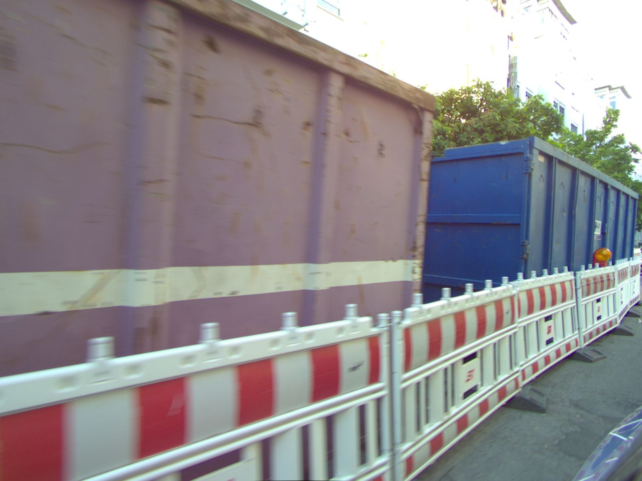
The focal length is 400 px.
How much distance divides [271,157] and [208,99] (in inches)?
16.9

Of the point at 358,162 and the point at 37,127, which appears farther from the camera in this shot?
the point at 358,162

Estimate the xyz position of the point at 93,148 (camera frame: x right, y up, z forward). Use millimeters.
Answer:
(-902, 352, 1534)

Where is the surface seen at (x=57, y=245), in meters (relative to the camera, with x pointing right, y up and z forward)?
(-1.01, -0.02, 1.49)

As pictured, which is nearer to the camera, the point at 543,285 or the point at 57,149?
the point at 57,149

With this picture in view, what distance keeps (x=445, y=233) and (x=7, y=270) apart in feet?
15.2

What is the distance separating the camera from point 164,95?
5.24 feet

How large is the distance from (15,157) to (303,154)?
4.38 ft

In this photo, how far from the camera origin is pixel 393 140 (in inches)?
111

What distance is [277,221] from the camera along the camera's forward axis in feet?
7.16

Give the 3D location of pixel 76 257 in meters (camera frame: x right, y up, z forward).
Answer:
(-0.96, -0.06, 1.51)

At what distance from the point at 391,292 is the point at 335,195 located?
137 inches

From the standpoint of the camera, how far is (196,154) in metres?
1.77

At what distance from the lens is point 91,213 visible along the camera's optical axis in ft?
5.13

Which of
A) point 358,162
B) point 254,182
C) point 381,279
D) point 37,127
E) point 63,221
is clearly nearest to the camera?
point 37,127

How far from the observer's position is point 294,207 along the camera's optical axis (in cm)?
227

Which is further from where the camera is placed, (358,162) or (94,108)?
(358,162)

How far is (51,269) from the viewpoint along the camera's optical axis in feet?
4.81

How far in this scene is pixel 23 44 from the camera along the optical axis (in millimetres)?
1330

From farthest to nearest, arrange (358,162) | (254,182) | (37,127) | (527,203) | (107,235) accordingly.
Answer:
(527,203), (358,162), (254,182), (107,235), (37,127)

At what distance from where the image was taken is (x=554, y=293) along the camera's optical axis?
482 cm

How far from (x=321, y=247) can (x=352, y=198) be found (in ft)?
1.36

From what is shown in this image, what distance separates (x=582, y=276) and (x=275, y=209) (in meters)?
5.09
